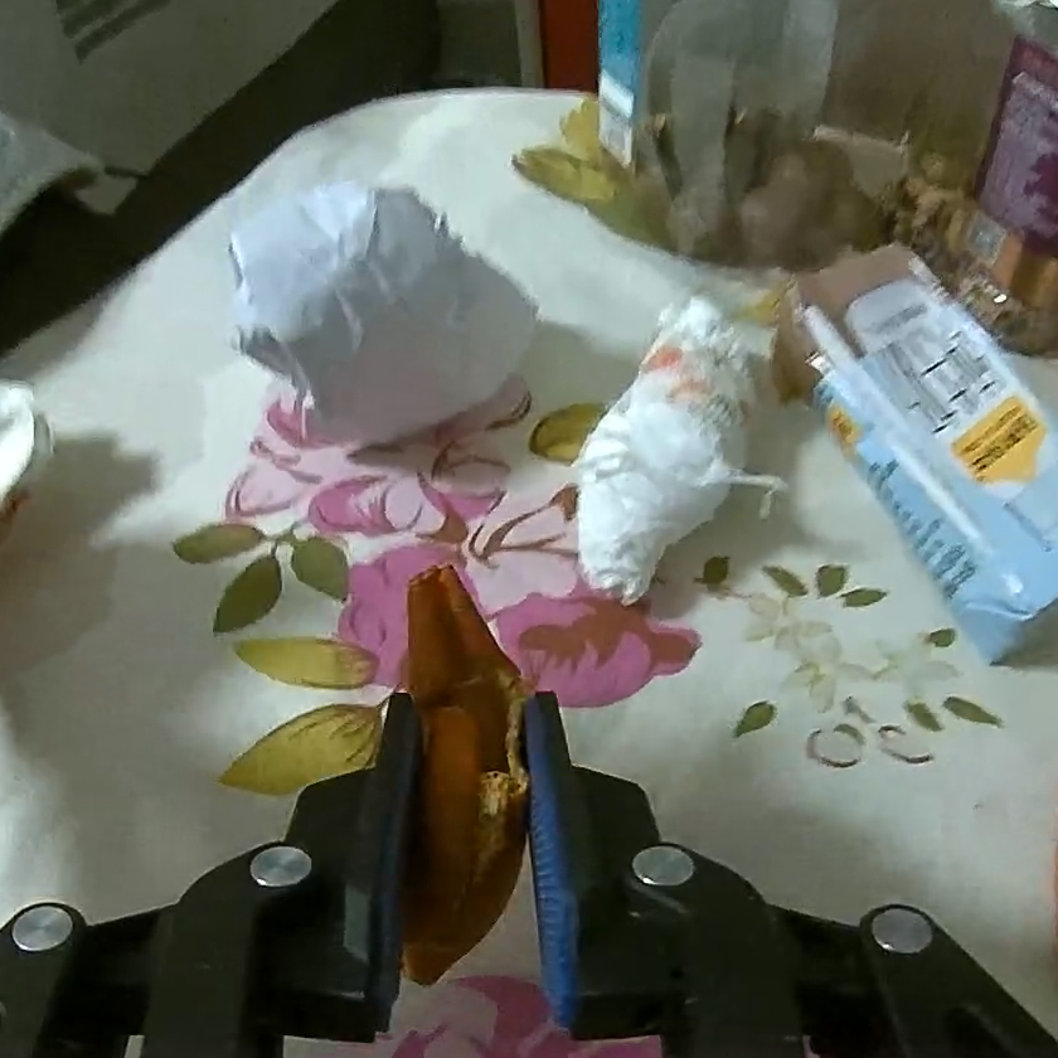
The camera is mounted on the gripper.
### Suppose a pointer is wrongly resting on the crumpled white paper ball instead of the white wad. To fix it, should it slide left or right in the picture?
right

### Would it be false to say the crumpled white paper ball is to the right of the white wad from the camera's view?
yes

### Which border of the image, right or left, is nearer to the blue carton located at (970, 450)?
right

